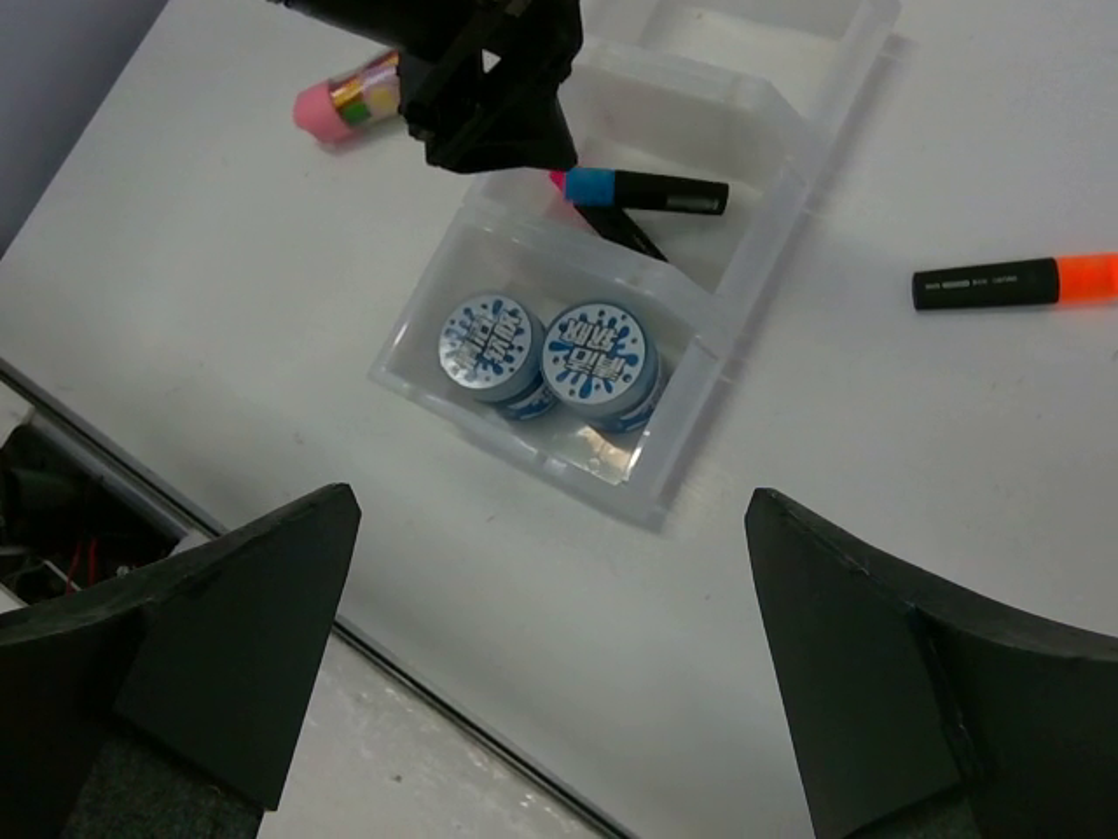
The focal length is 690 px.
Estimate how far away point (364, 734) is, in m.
0.43
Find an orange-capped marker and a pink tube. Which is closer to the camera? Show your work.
Orange-capped marker: pixel (1014, 280), depth ~ 38.7 cm
Pink tube: pixel (350, 91), depth ~ 51.3 cm
Depths: 38.7 < 51.3
Closer: orange-capped marker
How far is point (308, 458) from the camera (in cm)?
49.6
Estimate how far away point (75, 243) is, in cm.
60.8
